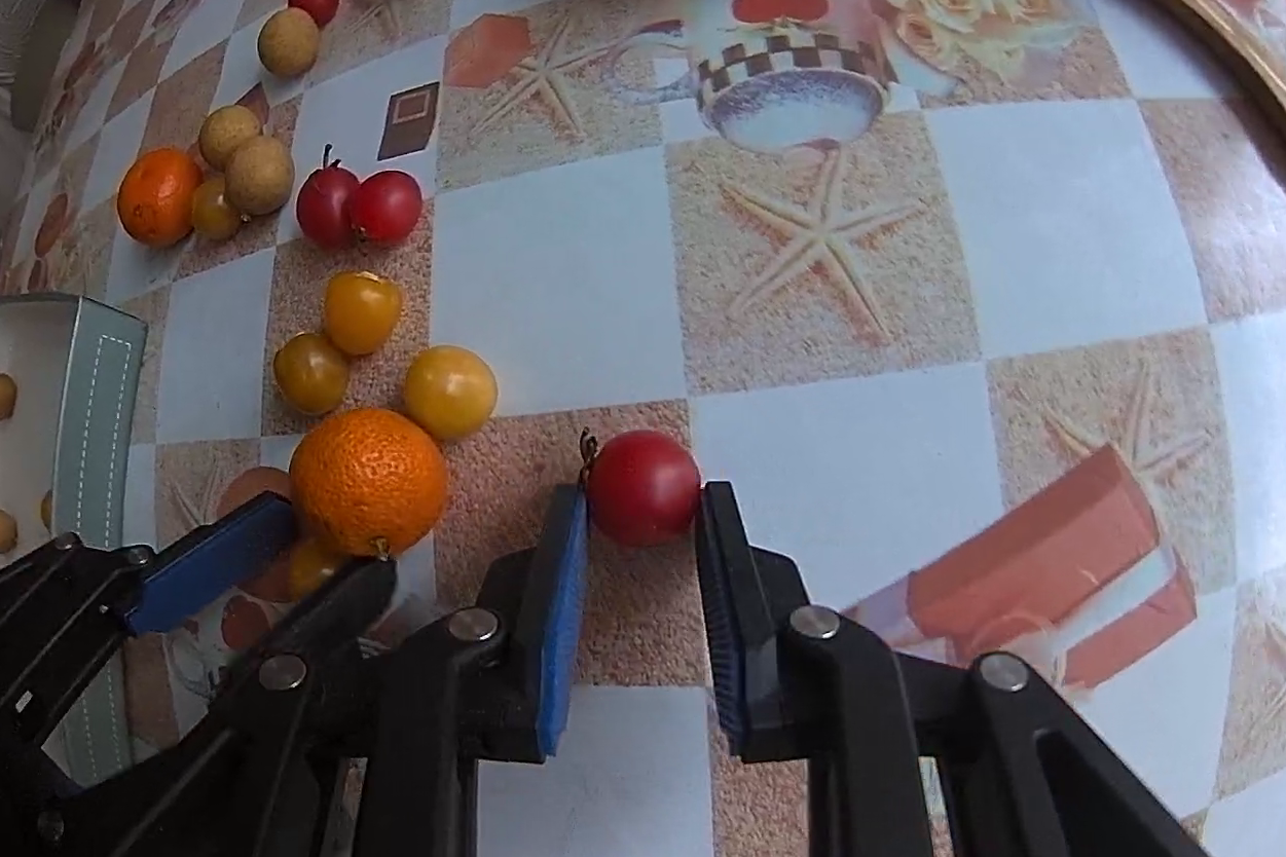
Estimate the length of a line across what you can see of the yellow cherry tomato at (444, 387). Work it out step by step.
True span ≈ 2.1 cm
Edges: (413, 362), (485, 420)
Span in pixels = √((485 - 413)² + (420 - 362)²) = 92 px
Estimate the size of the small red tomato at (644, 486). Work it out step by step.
True span ≈ 2.2 cm
Edges: (644, 430), (644, 546)
Span in pixels = 546 - 430 = 116 px
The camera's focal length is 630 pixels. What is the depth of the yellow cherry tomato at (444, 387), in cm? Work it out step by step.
Distance from the camera = focal length × true span / span in pixels = 630 × 2.1 / 92 = 14.4 cm
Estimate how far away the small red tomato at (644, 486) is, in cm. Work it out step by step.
Distance from the camera = focal length × true span / span in pixels = 630 × 2.2 / 116 = 11.9 cm
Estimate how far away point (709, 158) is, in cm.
14.8
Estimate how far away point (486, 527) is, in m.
0.14
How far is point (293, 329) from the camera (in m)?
0.17
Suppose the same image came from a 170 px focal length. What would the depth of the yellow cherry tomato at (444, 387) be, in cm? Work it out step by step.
Distance from the camera = focal length × true span / span in pixels = 170 × 2.1 / 92 = 3.9 cm
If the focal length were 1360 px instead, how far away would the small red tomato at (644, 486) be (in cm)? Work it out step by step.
Distance from the camera = focal length × true span / span in pixels = 1360 × 2.2 / 116 = 25.8 cm
